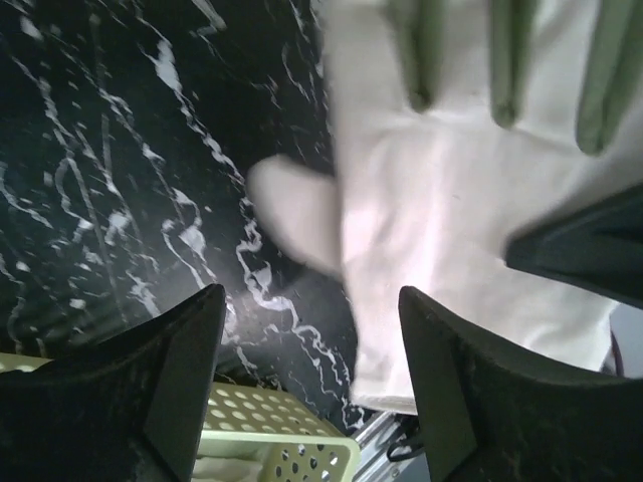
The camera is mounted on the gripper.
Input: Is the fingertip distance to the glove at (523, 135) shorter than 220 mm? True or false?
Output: True.
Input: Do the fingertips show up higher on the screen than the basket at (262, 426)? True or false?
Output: True.
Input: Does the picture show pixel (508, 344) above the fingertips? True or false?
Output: False.
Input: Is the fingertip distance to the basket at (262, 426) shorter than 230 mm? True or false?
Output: True.
